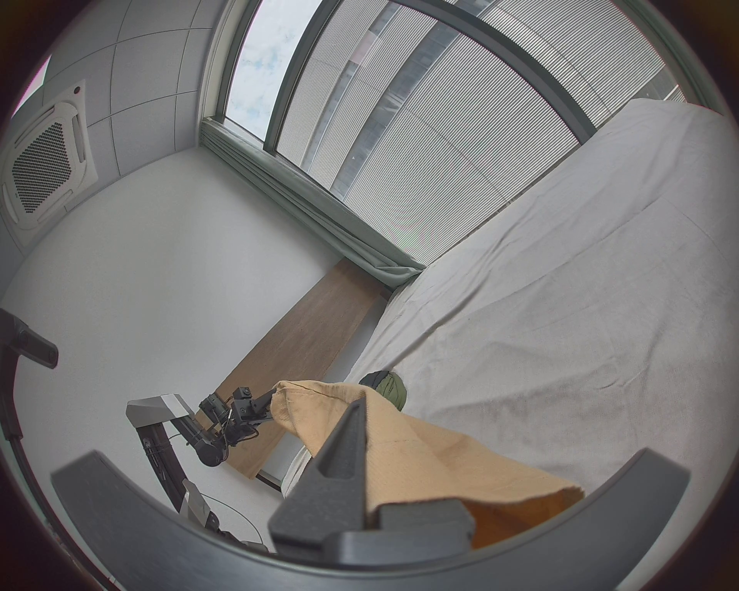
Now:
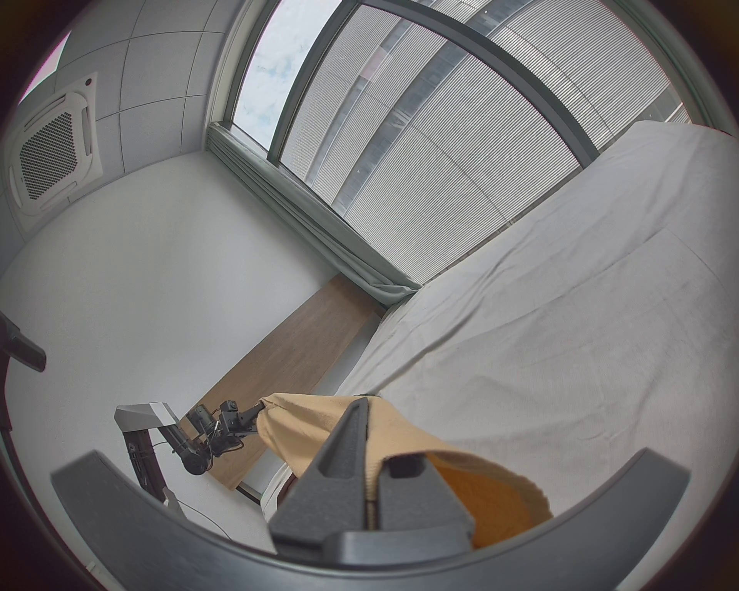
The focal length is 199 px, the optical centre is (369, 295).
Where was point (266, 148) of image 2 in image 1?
[261, 138]
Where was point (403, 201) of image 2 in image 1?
[404, 182]
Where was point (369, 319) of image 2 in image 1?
[376, 302]
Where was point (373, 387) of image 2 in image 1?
[387, 364]
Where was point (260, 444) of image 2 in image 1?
[277, 430]
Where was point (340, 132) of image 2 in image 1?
[336, 117]
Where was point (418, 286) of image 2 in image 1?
[423, 267]
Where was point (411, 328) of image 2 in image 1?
[419, 306]
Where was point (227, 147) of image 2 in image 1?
[222, 141]
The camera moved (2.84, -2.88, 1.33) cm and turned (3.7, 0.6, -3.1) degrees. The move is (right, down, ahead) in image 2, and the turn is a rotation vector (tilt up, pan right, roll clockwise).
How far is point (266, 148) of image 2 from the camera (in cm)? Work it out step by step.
In image 1: (261, 138)
Lens distortion: too large to triangulate
Depth by eye ≈ 145.1 cm
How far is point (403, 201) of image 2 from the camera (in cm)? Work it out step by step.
In image 1: (404, 182)
Lens distortion: too large to triangulate
Depth by eye ≈ 113.9 cm
